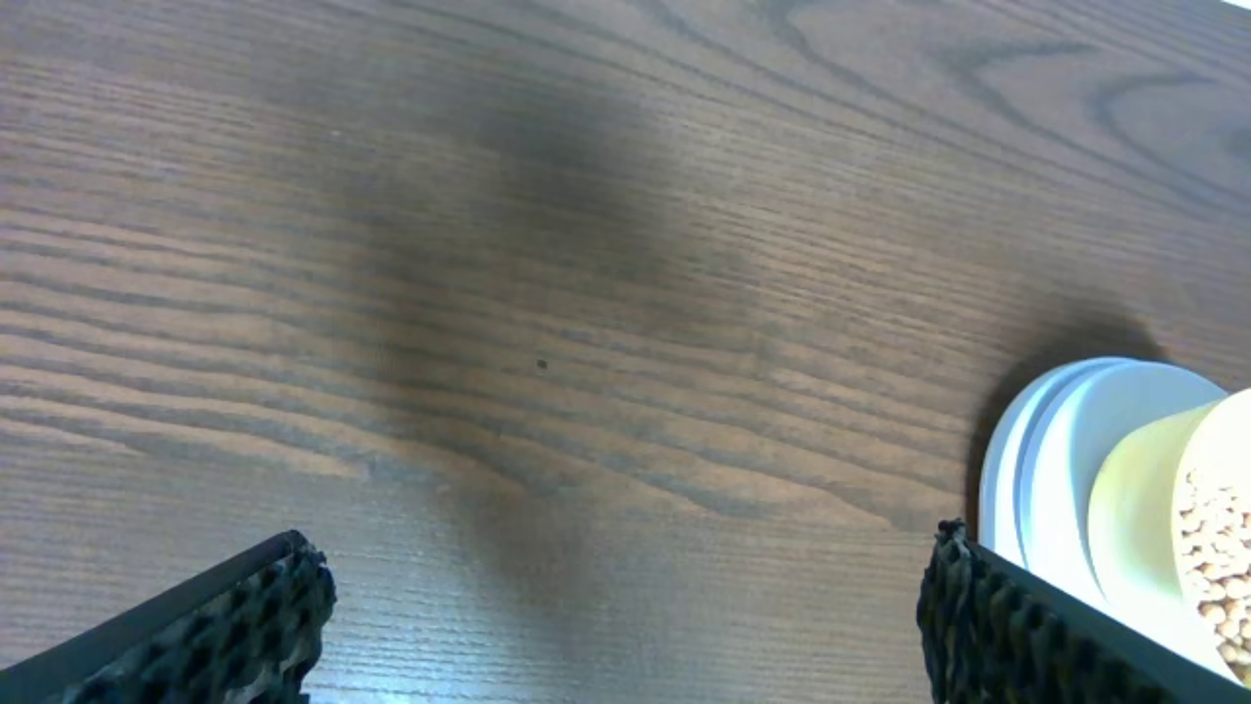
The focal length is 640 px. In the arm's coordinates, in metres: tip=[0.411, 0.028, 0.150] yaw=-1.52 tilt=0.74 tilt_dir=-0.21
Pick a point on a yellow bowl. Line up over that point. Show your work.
Yellow bowl: at (1197, 439)
Going straight down, the gripper lands at: (530, 538)
Error right in the picture ≈ 0.227 m
Error up in the picture ≈ 0.037 m
Picture right, in the arm's axes = (cos(yaw), sin(yaw)) = (cos(-1.52), sin(-1.52)) = (0.051, -0.999)
Picture up, in the arm's axes = (-sin(yaw), cos(yaw)) = (0.999, 0.051)
Move = error right × picture right + error up × picture up = 0.227 × (0.051, -0.999) + 0.037 × (0.999, 0.051) = (0.049, -0.225) m
Goal = tip + move = (0.411, 0.028) + (0.049, -0.225) = (0.460, -0.197) m
Distance to move = √(0.049² + (-0.225)²) = 0.230 m
Already lined up (within 0.02 m)? 0.230 ≥ 0.02, so no
